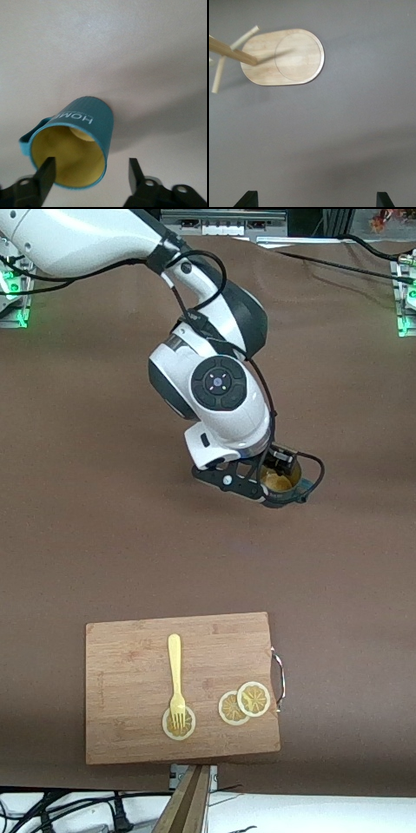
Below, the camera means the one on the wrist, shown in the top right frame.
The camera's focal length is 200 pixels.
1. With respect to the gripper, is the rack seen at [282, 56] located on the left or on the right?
Left.
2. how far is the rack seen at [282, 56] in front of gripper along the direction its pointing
360 mm.
